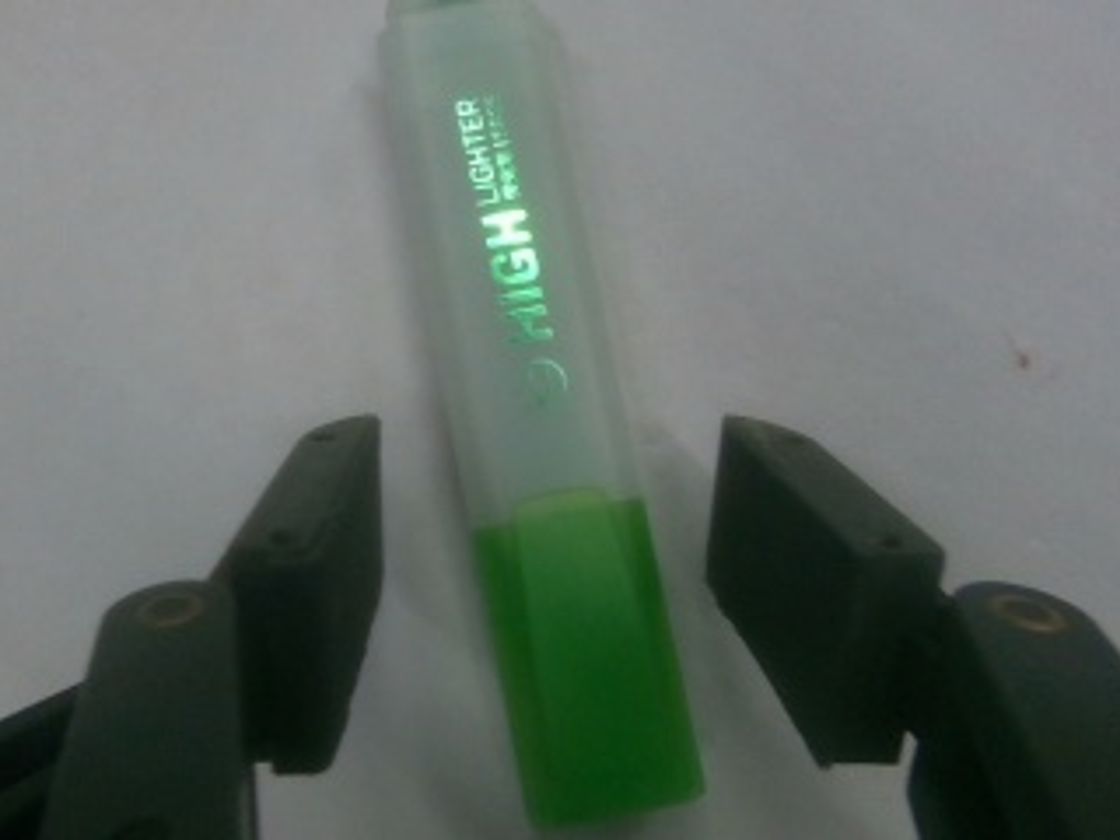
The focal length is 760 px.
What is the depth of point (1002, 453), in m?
0.12
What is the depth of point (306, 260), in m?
0.12
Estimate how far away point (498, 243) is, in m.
0.11
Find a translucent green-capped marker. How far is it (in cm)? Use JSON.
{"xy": [568, 575], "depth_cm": 10.0}
